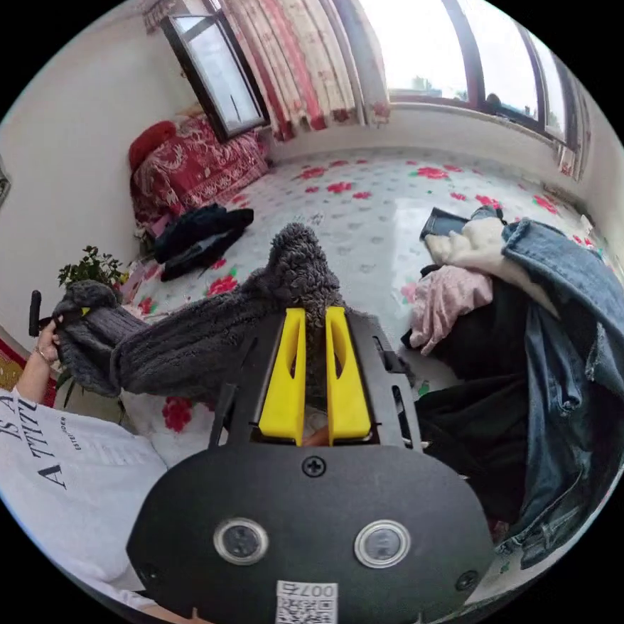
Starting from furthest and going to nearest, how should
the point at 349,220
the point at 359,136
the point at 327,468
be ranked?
1. the point at 359,136
2. the point at 349,220
3. the point at 327,468

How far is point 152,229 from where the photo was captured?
1034 mm

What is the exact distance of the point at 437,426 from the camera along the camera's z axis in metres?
0.24

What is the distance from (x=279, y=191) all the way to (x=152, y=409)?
1295 millimetres

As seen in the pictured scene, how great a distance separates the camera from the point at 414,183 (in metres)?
0.82

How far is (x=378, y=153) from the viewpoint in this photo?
114.1 centimetres

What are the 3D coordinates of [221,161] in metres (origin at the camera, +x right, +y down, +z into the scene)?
(-0.682, -1.138, 1.167)

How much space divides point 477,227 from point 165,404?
42.66 inches

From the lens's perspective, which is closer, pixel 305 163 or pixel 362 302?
pixel 362 302

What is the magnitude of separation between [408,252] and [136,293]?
1.44m

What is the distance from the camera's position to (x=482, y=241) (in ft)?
1.19

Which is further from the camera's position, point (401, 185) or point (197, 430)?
point (401, 185)

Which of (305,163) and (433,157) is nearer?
(433,157)

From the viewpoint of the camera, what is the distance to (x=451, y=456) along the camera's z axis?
8.40 inches

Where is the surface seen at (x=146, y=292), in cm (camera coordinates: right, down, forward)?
(-94.4, -11.1, 90.7)

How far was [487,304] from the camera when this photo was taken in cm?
29.0

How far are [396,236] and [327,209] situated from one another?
14.61 inches

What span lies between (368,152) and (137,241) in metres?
1.96

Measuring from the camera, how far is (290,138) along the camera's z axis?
1.30 m

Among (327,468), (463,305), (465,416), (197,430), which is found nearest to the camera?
(327,468)

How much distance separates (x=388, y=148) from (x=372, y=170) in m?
0.42

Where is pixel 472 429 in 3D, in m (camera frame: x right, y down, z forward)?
(0.238, 0.173, 0.209)

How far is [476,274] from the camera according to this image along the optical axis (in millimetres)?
324
